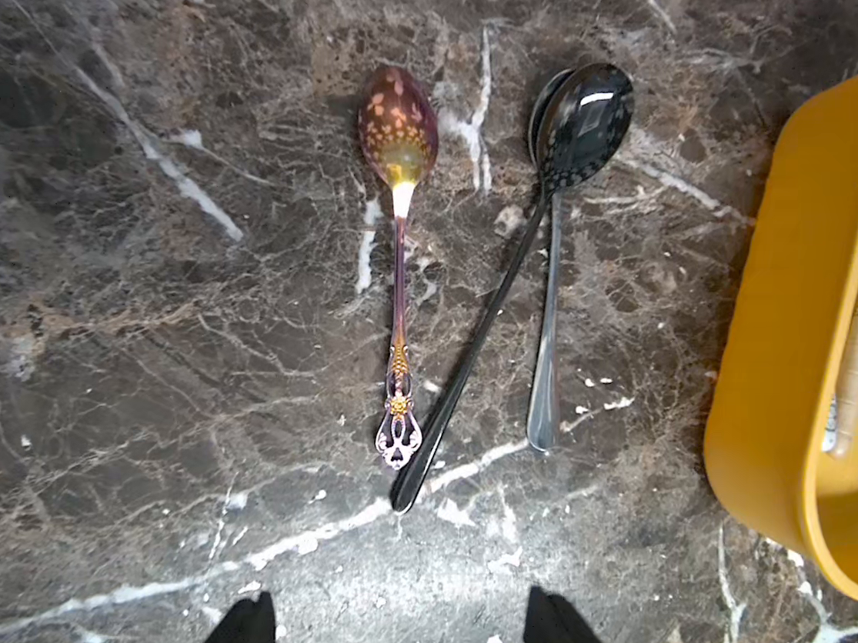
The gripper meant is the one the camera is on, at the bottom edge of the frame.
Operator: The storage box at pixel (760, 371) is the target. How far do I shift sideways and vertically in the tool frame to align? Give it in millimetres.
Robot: 171 millimetres to the right; 38 millimetres down
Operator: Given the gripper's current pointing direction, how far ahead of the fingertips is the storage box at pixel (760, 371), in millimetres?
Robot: 142 millimetres
